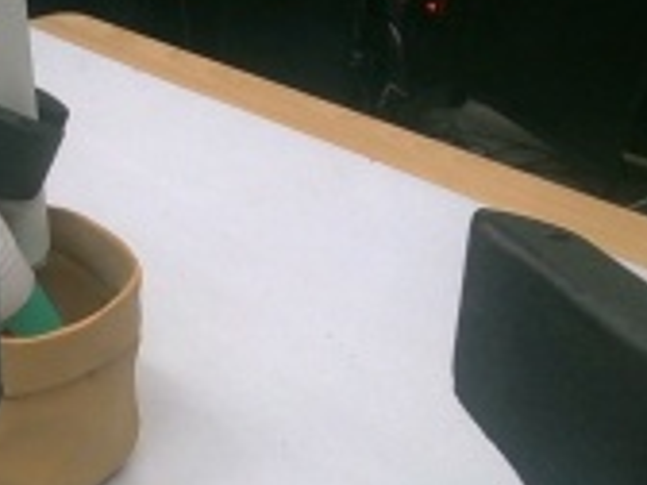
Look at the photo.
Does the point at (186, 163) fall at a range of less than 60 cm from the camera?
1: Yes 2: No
1

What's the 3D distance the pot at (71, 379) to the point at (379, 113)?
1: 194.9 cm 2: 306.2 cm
1

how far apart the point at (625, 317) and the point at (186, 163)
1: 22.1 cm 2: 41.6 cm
2

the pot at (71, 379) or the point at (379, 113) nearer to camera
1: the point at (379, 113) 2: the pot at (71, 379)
2

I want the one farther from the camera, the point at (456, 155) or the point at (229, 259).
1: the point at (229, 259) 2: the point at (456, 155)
2

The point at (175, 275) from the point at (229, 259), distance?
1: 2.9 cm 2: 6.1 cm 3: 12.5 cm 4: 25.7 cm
1

